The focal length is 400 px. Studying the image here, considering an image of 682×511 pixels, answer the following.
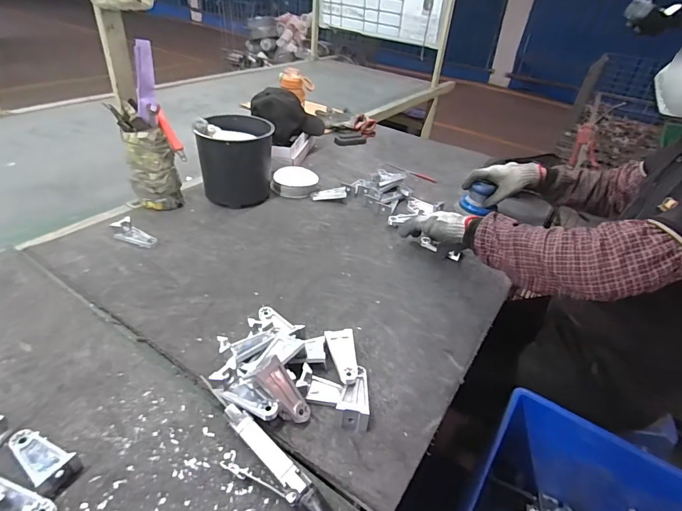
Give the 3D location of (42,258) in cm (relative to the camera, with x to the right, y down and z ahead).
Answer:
(-56.2, 0.6, 75.8)

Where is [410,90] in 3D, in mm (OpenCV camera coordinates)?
(343, -808, 1976)

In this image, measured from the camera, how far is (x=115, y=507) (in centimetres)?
44.4

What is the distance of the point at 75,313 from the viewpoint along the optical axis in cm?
65.5

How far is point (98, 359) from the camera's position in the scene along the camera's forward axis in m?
0.592

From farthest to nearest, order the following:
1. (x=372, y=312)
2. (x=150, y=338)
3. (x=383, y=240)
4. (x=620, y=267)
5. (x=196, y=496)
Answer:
(x=383, y=240), (x=372, y=312), (x=150, y=338), (x=620, y=267), (x=196, y=496)

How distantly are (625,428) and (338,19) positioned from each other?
2375mm

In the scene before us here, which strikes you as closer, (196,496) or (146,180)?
(196,496)

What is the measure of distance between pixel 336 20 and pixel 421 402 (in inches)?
93.83

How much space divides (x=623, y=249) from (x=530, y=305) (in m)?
0.570

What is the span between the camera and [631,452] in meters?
0.757

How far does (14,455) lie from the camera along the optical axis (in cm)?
47.4

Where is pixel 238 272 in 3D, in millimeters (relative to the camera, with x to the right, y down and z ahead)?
(-197, 32, 776)

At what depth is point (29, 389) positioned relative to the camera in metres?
0.542

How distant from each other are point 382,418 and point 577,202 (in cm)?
78.3

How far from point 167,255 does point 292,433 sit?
1.520 feet

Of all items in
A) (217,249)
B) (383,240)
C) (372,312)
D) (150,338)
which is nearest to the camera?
(150,338)

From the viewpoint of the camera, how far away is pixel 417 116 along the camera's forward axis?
2.577 metres

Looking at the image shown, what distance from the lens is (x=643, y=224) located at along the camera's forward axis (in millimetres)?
582

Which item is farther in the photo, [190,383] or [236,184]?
[236,184]

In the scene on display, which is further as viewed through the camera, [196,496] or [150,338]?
[150,338]

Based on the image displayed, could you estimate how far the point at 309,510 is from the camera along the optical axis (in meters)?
0.437

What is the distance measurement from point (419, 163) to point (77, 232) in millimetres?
1021
